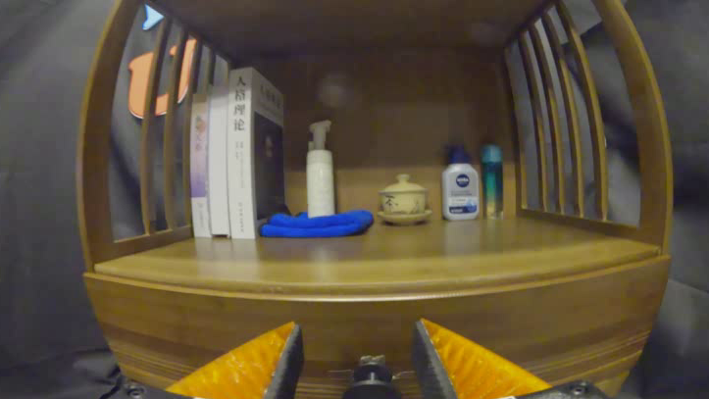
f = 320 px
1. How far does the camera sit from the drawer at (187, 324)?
0.200 m.
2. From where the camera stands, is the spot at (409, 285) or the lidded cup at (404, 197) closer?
The spot at (409, 285).
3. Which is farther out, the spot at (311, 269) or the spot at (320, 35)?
The spot at (320, 35).
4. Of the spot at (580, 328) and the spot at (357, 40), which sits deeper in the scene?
The spot at (357, 40).
